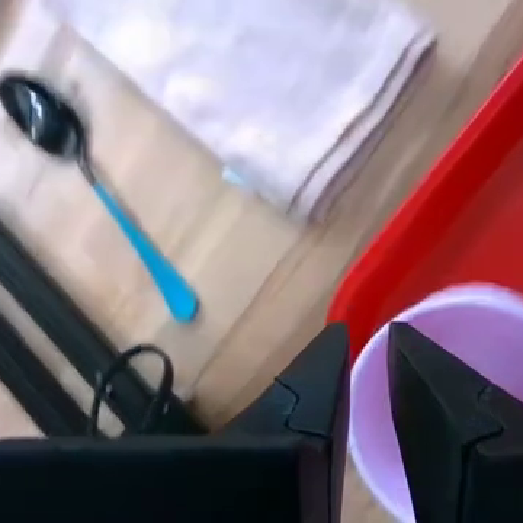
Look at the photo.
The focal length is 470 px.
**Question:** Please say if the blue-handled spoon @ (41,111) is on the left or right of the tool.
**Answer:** Left, as far as I can tell.

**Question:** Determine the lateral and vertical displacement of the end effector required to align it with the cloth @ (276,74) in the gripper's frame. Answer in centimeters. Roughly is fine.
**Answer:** You'd move 4cm to the left and 7cm up.

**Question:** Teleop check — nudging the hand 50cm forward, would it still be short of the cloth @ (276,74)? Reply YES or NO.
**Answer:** NO

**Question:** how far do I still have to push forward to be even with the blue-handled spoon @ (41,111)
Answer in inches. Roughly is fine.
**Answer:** Around 9in to go.

